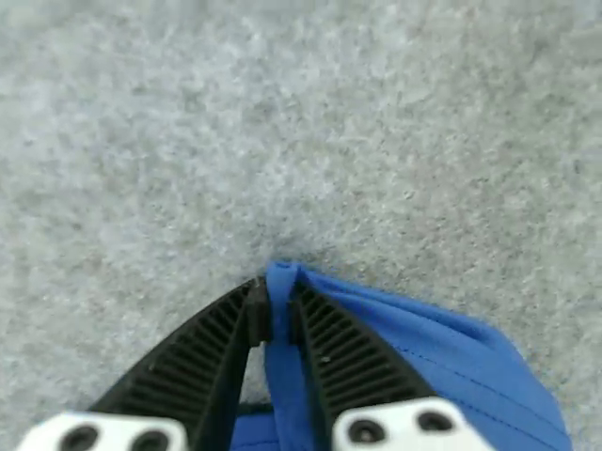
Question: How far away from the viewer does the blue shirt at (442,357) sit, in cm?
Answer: Around 12.4 cm.

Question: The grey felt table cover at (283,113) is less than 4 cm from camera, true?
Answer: no

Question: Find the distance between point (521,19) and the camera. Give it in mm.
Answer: Roughly 106 mm.

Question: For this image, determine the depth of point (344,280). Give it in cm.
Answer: Its depth is about 12.4 cm.

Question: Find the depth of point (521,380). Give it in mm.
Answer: Roughly 129 mm.

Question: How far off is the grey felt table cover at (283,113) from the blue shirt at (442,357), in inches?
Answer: I'd say 3.3 in.

